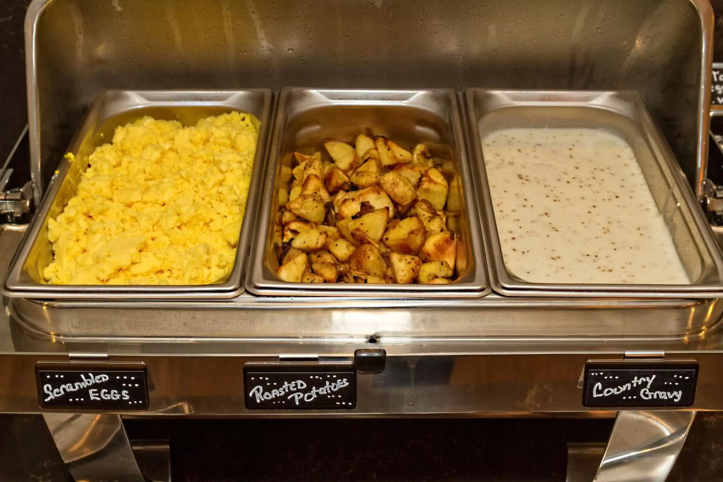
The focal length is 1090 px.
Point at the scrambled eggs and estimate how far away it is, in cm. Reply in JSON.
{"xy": [157, 204], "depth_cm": 86.2}
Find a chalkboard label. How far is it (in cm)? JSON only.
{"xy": [639, 384], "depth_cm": 74.7}
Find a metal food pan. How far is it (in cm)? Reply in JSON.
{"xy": [346, 124], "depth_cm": 96.0}
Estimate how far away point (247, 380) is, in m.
0.744
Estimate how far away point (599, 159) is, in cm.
94.2
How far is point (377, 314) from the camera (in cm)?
76.3
